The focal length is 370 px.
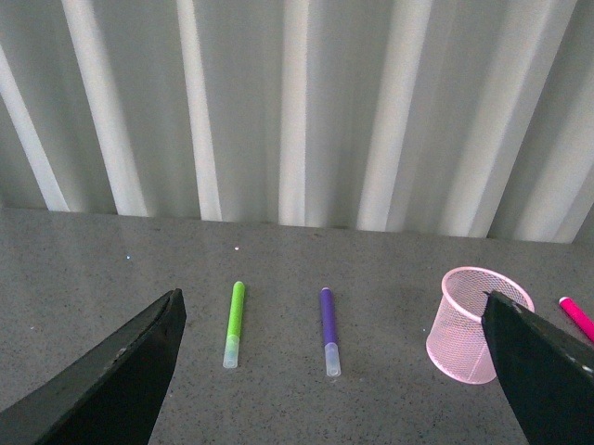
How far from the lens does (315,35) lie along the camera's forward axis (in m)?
0.50

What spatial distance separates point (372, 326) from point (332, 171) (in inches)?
10.86

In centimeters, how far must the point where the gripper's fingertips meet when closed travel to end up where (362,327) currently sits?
39.2

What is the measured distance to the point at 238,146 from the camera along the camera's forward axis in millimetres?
623

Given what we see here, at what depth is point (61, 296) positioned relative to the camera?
0.50m

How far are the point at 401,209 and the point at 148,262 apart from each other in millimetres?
434

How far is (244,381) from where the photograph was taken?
1.292 ft

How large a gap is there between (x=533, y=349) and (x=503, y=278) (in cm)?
37.3

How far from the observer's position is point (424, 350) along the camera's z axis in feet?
1.45

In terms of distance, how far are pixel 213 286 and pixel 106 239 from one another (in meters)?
0.23

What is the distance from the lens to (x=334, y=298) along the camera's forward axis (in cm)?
51.7

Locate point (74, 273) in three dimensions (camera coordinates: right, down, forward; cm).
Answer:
(-32.5, 6.8, 53.8)

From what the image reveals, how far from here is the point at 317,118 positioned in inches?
22.26

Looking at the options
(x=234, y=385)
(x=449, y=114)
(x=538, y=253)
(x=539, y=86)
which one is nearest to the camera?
(x=234, y=385)

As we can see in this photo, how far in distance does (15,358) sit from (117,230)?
274 millimetres

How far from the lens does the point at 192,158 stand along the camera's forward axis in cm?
65.0

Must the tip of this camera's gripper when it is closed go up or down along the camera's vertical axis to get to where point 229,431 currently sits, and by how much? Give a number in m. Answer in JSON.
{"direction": "down", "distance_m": 0.170}

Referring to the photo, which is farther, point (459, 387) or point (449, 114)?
point (449, 114)

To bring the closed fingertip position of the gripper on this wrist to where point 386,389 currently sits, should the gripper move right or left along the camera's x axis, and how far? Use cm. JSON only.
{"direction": "right", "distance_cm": 8.7}

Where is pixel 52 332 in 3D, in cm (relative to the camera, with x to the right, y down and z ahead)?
(-29.5, 12.6, 44.3)

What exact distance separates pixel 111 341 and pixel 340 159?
0.58 meters

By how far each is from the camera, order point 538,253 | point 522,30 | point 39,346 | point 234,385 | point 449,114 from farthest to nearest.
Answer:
point 538,253
point 449,114
point 522,30
point 39,346
point 234,385

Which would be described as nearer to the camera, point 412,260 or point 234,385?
point 234,385

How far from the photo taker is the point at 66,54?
0.57m

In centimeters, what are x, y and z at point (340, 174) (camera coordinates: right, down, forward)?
(7.6, -9.3, 64.8)

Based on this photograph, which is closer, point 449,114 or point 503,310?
point 503,310

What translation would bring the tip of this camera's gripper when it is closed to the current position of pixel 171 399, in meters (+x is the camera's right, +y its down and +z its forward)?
(-0.136, 0.152, 0.270)
